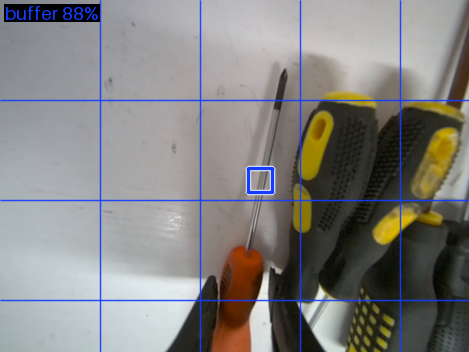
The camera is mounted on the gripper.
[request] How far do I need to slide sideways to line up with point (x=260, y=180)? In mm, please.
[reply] right: 8 mm
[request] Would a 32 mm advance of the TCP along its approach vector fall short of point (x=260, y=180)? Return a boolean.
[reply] false
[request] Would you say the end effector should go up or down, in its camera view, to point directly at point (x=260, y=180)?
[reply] up
